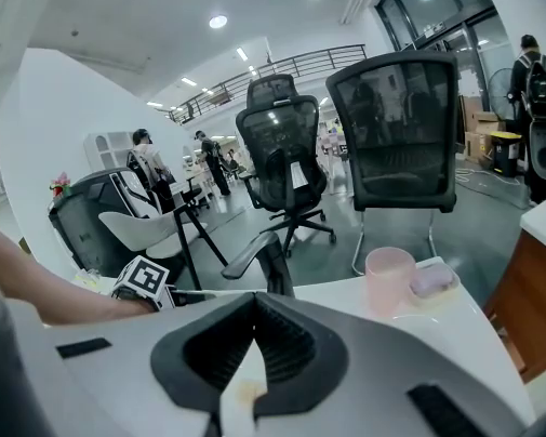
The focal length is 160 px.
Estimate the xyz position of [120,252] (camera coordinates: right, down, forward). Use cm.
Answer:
(-100.3, 23.7, 80.6)

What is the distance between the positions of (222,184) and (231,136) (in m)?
2.729

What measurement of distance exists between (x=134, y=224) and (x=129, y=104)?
127.51 inches

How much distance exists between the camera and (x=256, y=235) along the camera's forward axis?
5.397ft

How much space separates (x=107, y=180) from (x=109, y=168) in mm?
1424

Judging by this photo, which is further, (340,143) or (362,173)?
(340,143)

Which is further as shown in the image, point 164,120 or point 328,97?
point 328,97

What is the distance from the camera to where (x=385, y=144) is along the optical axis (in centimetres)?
57.5

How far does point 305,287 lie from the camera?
1.112 ft

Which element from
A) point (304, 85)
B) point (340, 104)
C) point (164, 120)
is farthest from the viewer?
point (304, 85)

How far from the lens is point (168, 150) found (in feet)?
9.714

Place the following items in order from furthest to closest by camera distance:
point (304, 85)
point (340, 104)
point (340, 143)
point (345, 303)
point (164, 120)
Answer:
point (304, 85) > point (164, 120) > point (340, 143) > point (340, 104) > point (345, 303)

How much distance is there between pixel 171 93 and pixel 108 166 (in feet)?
16.888

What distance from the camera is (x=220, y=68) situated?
14.214 feet

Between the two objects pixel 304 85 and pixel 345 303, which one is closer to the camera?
pixel 345 303

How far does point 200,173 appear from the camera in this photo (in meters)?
3.471

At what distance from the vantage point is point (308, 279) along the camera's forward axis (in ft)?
3.158

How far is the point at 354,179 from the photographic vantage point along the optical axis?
0.727 metres

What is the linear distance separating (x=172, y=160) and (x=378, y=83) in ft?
12.317

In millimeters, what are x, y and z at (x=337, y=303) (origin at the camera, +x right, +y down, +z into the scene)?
(125, 161, 285)

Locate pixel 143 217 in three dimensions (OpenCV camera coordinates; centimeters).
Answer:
(-101.2, 0.1, 104.8)

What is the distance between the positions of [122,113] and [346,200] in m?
3.784

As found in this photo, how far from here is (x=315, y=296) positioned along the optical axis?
31.2 centimetres
